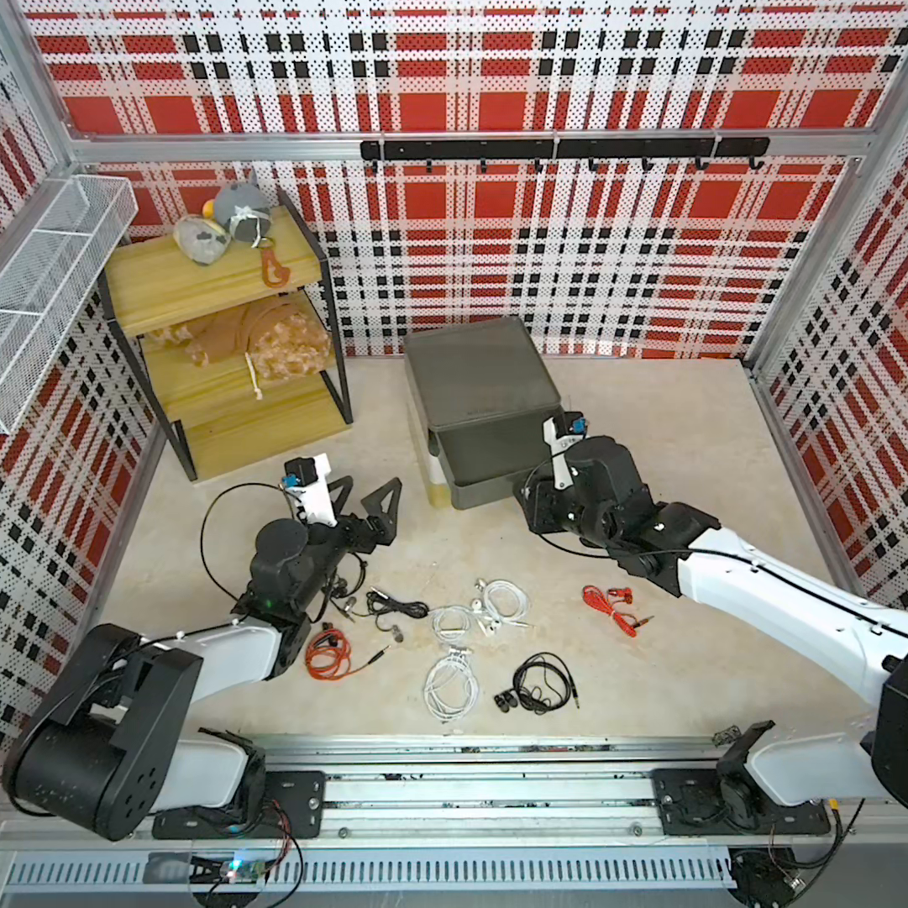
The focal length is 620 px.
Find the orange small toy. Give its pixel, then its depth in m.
(274, 274), 0.874 m
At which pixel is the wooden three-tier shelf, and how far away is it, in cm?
(237, 358), 95.5 cm
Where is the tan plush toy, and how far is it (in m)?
(276, 340), 0.898 m
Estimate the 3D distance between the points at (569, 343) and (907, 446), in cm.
60.0
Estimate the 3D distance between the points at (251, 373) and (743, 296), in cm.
90.7
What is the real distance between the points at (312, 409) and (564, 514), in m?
0.59
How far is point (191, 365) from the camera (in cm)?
91.0
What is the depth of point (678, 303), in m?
1.19
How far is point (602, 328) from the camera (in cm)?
125.4
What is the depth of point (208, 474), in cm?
106.7
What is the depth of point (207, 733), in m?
0.67
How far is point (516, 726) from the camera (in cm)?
81.2
